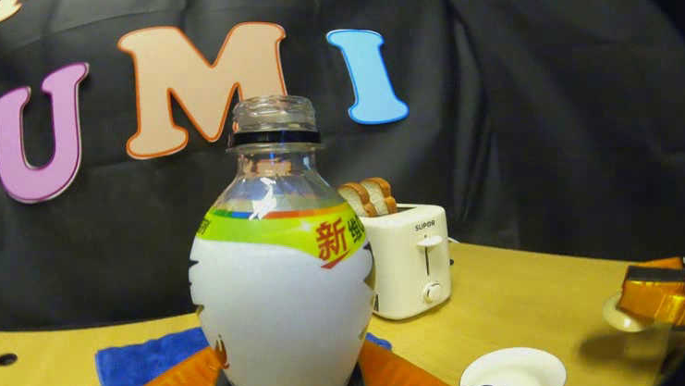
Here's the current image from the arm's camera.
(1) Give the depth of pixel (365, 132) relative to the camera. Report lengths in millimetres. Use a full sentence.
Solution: The camera sees pixel (365, 132) at a depth of 784 mm.
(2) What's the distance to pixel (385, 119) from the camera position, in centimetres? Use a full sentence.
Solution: Seen from the camera, pixel (385, 119) lies at a depth of 80.2 cm.
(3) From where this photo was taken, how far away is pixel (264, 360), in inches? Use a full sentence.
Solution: Measured from the camera, pixel (264, 360) is 2.8 in away.
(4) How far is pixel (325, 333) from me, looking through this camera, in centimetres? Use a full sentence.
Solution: From where the picture was taken, pixel (325, 333) is about 7.3 cm away.
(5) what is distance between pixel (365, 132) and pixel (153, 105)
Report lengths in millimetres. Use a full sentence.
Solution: The 3D distance between pixel (365, 132) and pixel (153, 105) comes to 531 mm.
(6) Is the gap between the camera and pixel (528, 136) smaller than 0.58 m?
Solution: no
